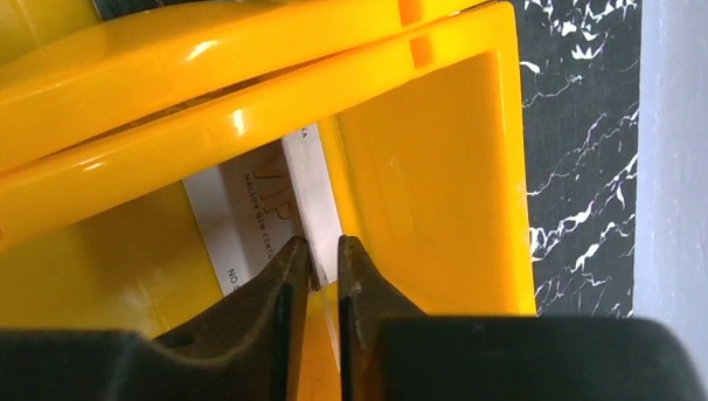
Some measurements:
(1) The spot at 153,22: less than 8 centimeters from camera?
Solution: Nope.
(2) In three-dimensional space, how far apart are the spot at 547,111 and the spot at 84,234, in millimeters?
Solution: 240 millimeters.
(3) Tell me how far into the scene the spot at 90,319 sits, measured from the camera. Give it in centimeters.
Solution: 15.4 centimeters.
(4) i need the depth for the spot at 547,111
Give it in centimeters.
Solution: 28.4 centimeters.
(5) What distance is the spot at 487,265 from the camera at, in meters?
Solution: 0.162 meters.
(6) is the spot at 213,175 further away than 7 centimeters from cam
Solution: Yep.
